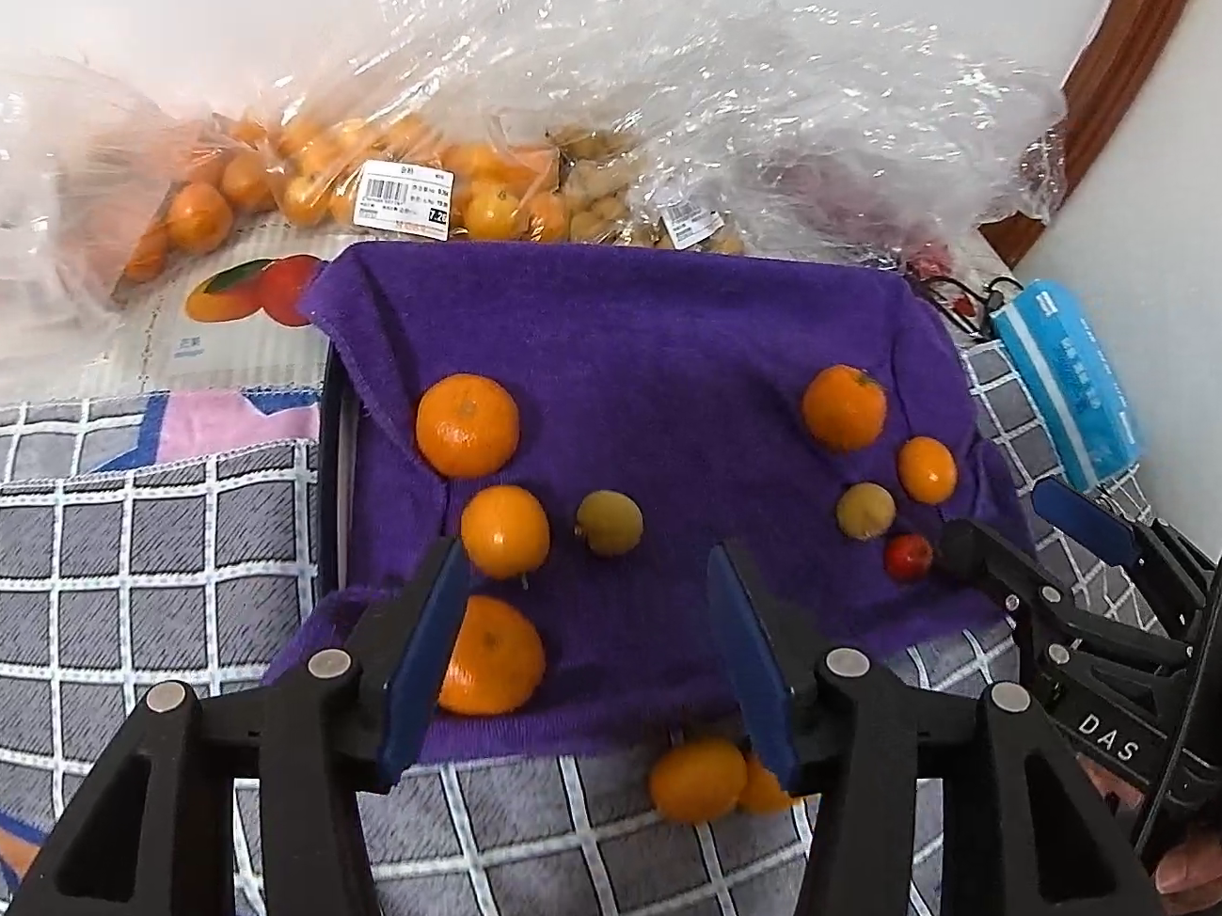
Compared with 4.2 cm, is the small greenish-brown fruit at [610, 522] wider? (yes/no)
Answer:
no
Which is it in the photo: is the small greenish-brown fruit at [610, 522] up or down from the purple towel at [657, 377]?
Answer:
down
If the small red fruit at [908, 556] had to go to where the small greenish-brown fruit at [610, 522] is, what would the move be in the camera's left/right, up/down and forward/back directions? Answer in centimetres. A rough figure will do.
Answer:
left 14 cm, up 3 cm, back 2 cm
The small red fruit at [908, 556] is the destination. Which way should the purple towel at [657, 377] be pushed: left or right?
Answer:
right
